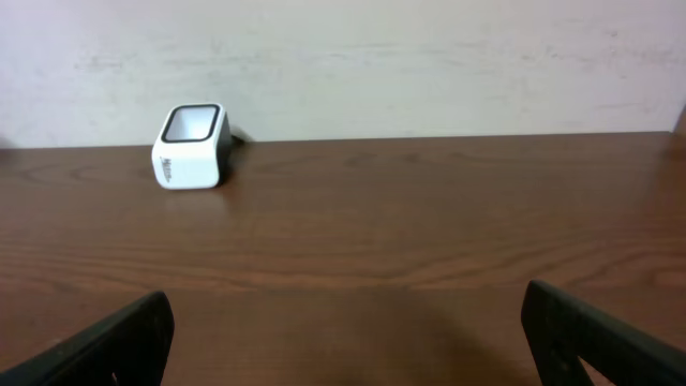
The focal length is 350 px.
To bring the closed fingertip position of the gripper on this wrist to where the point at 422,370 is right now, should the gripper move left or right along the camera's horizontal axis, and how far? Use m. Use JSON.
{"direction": "right", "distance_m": 0.061}

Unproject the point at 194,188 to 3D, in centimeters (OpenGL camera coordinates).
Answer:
(-20.3, 0.5, -48.5)

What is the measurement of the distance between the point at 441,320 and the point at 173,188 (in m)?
0.387

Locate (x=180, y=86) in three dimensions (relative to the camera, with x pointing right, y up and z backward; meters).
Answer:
(-0.259, 0.171, -0.563)

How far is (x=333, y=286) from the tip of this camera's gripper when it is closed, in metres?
0.237

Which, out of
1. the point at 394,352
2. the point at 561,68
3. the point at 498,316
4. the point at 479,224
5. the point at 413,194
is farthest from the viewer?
the point at 561,68

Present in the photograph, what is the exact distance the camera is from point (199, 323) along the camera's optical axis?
11.64 inches

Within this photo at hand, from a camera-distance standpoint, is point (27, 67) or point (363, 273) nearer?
point (363, 273)

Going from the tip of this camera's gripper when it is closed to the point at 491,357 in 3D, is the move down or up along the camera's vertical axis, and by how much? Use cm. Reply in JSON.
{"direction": "down", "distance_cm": 9.0}

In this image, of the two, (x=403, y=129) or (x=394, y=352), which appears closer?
(x=394, y=352)

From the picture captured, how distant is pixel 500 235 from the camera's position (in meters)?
0.379

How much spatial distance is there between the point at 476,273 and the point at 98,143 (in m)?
0.655

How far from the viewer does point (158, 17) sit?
0.508 metres

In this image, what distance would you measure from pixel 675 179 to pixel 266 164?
573 millimetres

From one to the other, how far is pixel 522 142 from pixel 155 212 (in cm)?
56.9

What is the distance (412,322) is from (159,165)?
1.232 ft

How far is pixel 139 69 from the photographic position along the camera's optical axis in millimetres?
548

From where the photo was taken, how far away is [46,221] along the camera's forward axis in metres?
0.433

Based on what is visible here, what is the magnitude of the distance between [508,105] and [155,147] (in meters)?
0.541

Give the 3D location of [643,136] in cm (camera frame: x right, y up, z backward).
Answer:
(51.4, 9.3, -58.3)

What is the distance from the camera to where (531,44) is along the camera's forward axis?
0.521 metres

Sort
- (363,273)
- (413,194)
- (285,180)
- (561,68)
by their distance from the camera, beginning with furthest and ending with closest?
(561,68)
(285,180)
(413,194)
(363,273)

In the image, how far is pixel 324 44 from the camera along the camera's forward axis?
0.525m

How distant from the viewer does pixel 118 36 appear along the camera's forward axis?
1.718 ft

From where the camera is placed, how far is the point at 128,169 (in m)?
0.548

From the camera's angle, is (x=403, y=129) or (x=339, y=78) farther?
(x=403, y=129)

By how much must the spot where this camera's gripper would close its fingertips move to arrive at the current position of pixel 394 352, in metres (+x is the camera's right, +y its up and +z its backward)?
(0.043, -0.089, -0.172)
